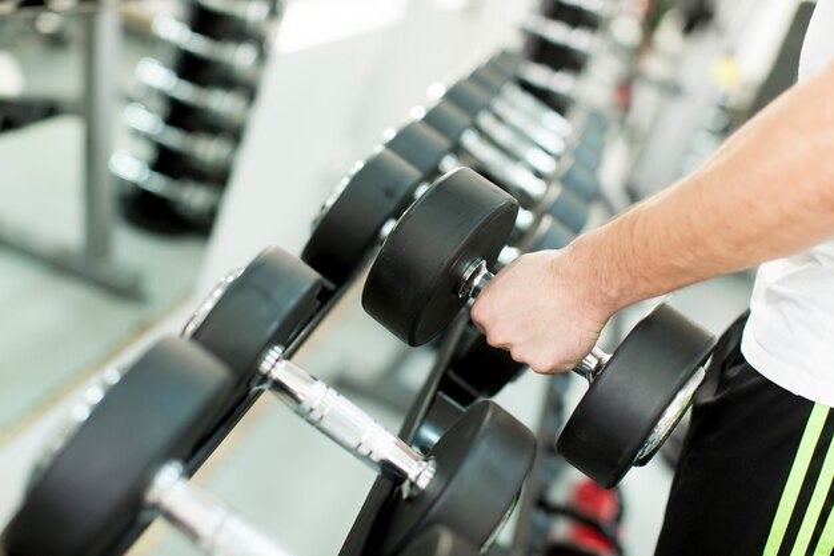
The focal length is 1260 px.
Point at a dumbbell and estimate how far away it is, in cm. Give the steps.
Pixel: (418, 478)
Edges: (213, 291), (504, 515)
Apparent span = √((504 - 213)² + (515 - 291)²) = 367 px
True span ≈ 27.8 cm
Depth = focal length · true span / apparent span = 1260 · 27.8 / 367 = 95.4 cm
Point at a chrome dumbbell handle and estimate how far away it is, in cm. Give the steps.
Pixel: (347, 424)
Edges: (263, 360), (428, 484)
Apparent span = √((428 - 263)² + (484 - 360)²) = 206 px
True span ≈ 16.5 cm
Depth = focal length · true span / apparent span = 1260 · 16.5 / 206 = 100.9 cm
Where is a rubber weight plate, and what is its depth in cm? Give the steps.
Pixel: (633, 395)
Edges: (580, 470), (686, 319)
Apparent span = √((686 - 580)² + (470 - 319)²) = 184 px
True span ≈ 15.2 cm
Depth = focal length · true span / apparent span = 1260 · 15.2 / 184 = 104.1 cm
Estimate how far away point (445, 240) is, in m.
1.041
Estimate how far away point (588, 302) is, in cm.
105.7
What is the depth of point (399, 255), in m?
1.045
